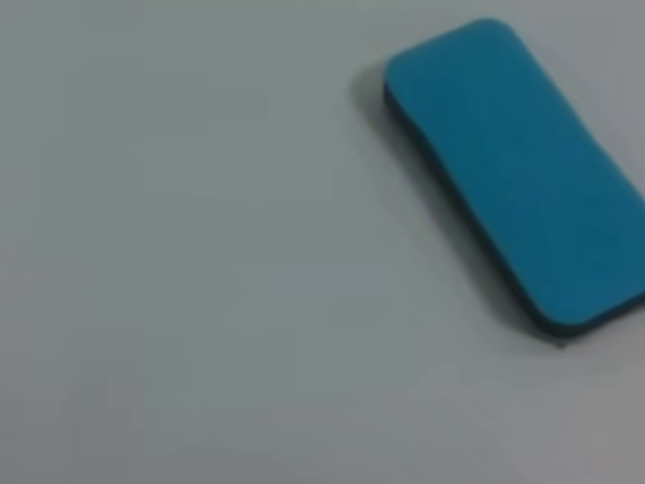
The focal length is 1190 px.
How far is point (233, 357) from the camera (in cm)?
36.5
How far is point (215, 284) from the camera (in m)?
0.377
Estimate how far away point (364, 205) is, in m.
0.385
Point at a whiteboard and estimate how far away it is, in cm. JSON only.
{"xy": [179, 307], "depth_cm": 37.4}
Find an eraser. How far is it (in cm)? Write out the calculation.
Pixel: (565, 225)
Edges: (440, 38), (625, 310)
Apparent span = √((625 - 440)² + (310 - 38)²) = 329 px
Physical span ≈ 10.3 cm
Distance from the camera = focal length × physical span / apparent span = 1190 × 10.3 / 329 = 37.3 cm
